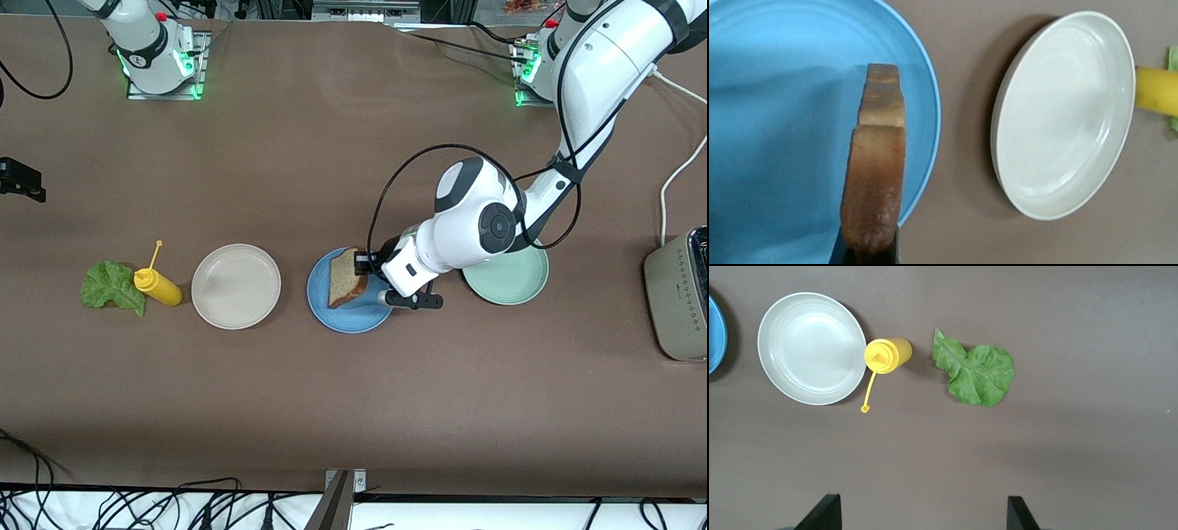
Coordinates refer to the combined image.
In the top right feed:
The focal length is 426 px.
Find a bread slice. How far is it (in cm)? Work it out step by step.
Position in the image: (871, 159)
Edges: (849, 155), (904, 163)
Size in pixels = √((904 − 849)² + (163 − 155)²) = 56 px
True size ≈ 1.9 cm
Distance = focal length × true size ÷ size in pixels = 426 × 1.9 ÷ 56 = 14.5 cm
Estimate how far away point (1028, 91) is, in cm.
38.5
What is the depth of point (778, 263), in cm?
27.6
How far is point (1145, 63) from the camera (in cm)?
49.7
